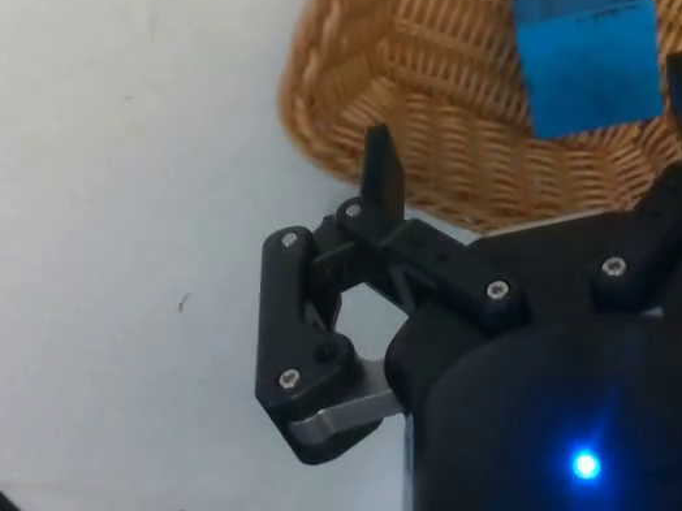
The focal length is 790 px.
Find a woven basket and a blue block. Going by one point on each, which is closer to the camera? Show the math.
Woven basket: at (365, 30), depth: about 32.7 cm
Blue block: at (586, 44), depth: about 28.9 cm
Comparison: 28.9 < 32.7
Closer to the camera: blue block
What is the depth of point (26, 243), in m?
0.443
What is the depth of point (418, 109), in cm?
36.0
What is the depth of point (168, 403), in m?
0.520
